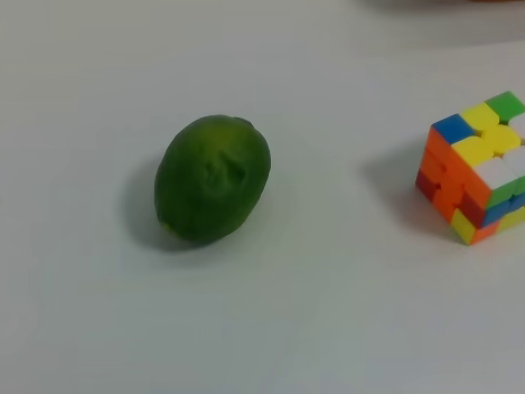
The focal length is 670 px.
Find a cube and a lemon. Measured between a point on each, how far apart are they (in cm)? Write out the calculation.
Cube: at (490, 168), depth ~ 30.8 cm
Lemon: at (212, 178), depth ~ 31.8 cm
Difference in the image plane ~ 12.7 cm
Depth difference = 31.8 - 30.8 = 1.0 cm
Straight-line distance = sqrt(difference in the image plane**2 + depth difference**2) = sqrt(12.7**2 + 1.0**2) = 12.7 cm
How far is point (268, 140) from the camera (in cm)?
38.9
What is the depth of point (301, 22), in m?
0.44
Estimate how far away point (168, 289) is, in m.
0.34
